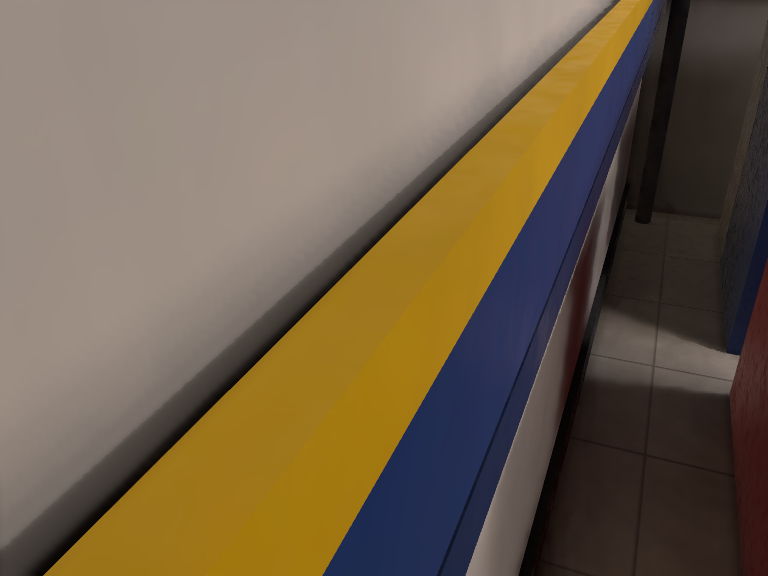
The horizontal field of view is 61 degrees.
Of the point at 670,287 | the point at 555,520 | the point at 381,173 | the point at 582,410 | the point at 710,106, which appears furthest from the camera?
the point at 710,106

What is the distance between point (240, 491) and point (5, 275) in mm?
87

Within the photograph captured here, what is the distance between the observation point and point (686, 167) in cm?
424.7

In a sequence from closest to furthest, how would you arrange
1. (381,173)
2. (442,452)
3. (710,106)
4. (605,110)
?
(442,452) < (381,173) < (605,110) < (710,106)

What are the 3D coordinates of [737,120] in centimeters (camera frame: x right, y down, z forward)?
(217.3, -103.0, 401.2)

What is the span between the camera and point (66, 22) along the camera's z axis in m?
0.182

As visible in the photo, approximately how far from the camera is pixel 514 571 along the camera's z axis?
5.394 ft

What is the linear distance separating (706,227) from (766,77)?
119.1 centimetres

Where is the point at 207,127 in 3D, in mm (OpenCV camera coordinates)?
(-66, -60, 246)

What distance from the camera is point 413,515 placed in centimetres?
33.8

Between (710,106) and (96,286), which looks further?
(710,106)

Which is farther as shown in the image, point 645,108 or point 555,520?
point 645,108

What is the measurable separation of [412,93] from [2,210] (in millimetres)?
311

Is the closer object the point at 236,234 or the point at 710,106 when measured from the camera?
the point at 236,234

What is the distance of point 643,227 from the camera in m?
4.227

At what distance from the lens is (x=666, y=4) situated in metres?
3.872

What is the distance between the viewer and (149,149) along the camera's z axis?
22.0 centimetres

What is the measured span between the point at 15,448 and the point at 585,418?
261.3 cm

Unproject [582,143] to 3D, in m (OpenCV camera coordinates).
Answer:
(0.244, -0.178, 0.804)

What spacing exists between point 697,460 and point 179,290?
8.301 ft

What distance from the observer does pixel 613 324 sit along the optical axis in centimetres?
320.3

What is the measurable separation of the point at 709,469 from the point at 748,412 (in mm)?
249

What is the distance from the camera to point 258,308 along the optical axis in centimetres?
30.1
